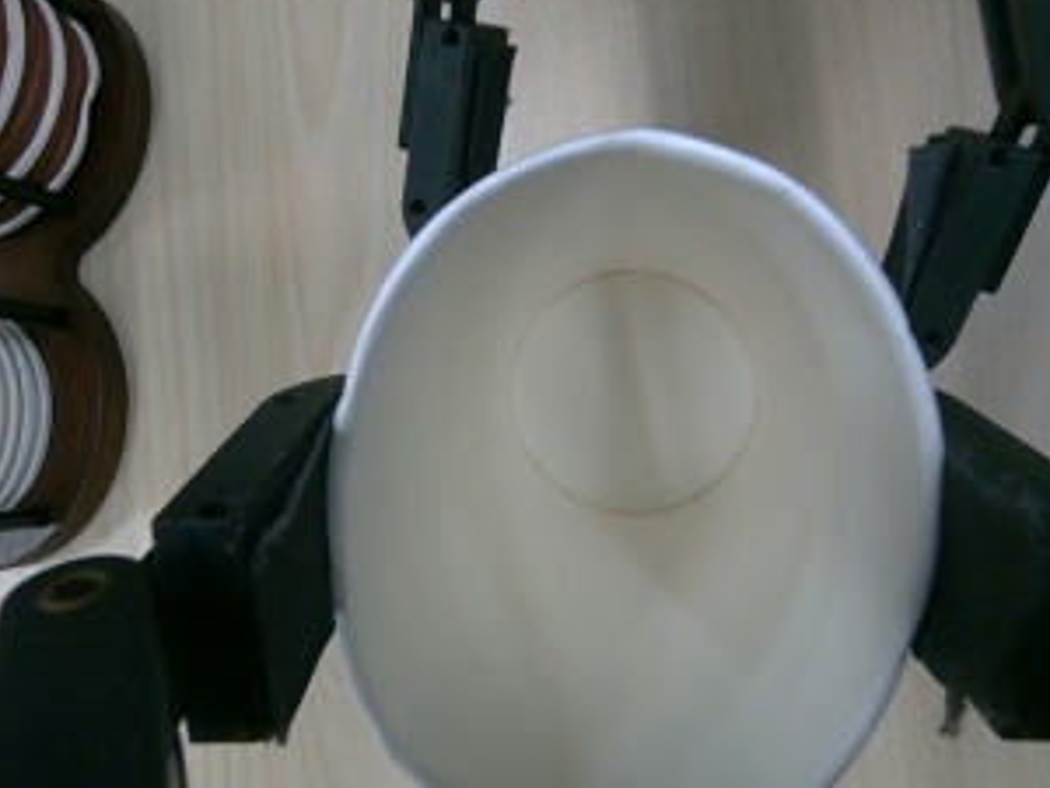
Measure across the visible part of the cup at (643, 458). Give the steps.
True span ≈ 6.2 cm
Endpoints: (334, 458), (939, 458)
Apparent span = 939 - 334 = 605 px
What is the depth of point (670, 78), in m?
0.209
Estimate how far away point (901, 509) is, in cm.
7.7
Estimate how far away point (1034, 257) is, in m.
0.180
